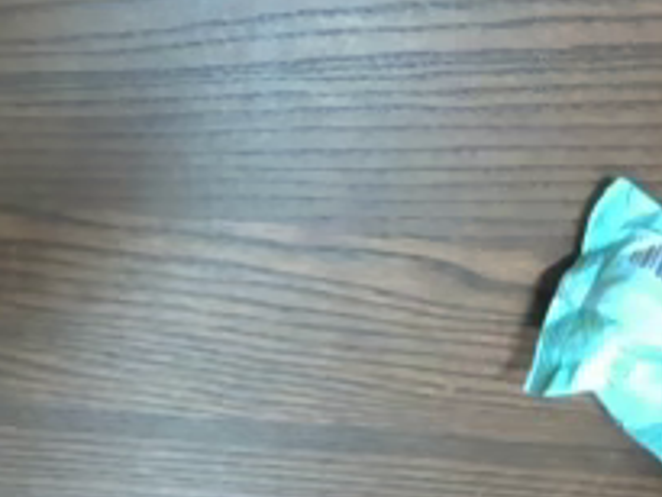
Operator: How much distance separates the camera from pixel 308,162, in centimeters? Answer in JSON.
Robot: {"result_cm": 37.7}
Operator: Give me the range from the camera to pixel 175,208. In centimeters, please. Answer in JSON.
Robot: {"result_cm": 36.9}
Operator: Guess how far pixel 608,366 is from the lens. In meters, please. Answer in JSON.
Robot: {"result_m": 0.391}
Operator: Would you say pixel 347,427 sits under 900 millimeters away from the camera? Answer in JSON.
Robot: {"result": true}
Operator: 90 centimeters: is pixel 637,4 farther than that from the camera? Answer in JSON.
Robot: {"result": false}
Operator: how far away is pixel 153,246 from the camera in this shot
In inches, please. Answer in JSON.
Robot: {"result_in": 14.5}
